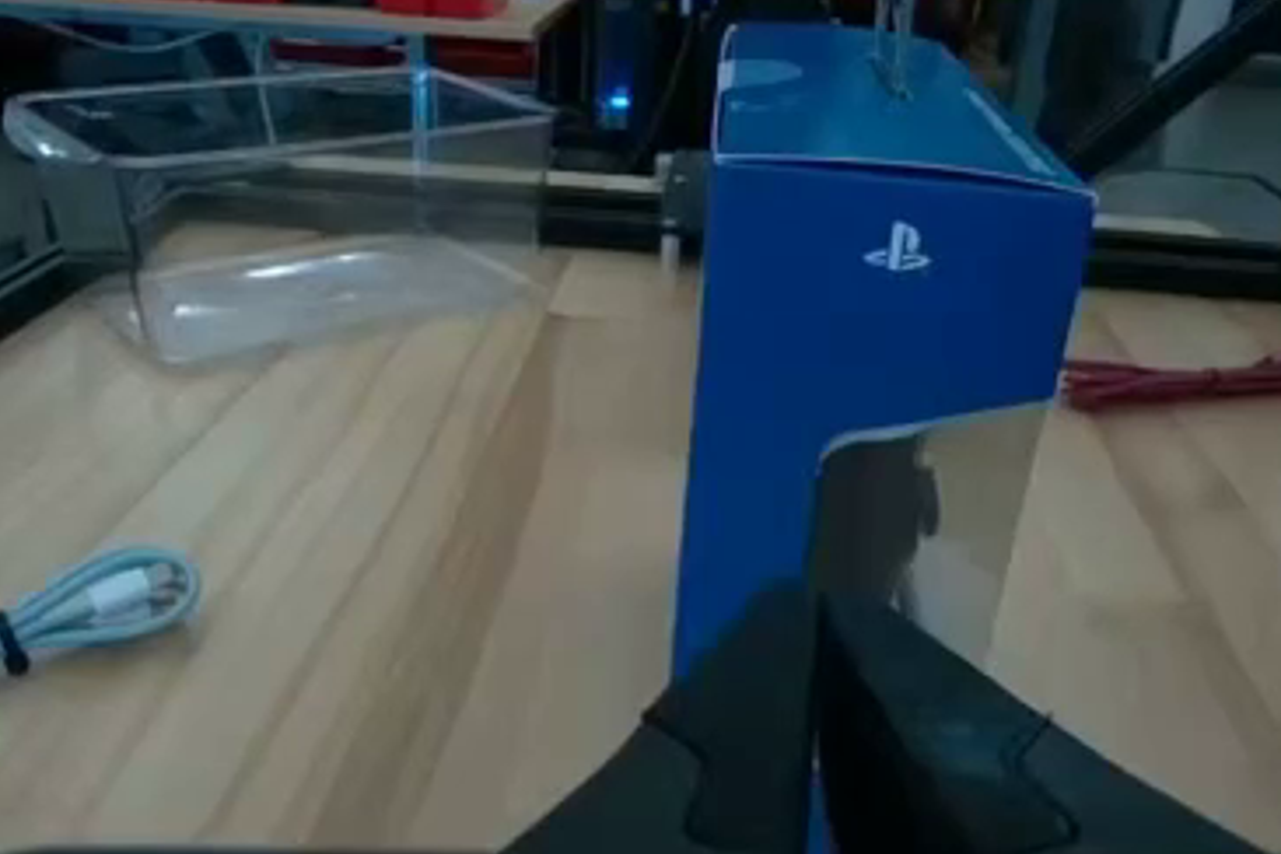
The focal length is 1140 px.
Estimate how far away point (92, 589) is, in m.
0.343
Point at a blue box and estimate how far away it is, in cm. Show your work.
Location: (901, 215)
Edge pixels: (700, 344), (1056, 370)
Size in pixels = √((1056 − 700)² + (370 − 344)²) = 357 px
Physical size ≈ 6.4 cm
Distance = focal length × physical size ÷ size in pixels = 1140 × 6.4 ÷ 357 = 20.4 cm
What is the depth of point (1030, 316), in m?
0.197
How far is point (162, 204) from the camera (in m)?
0.499
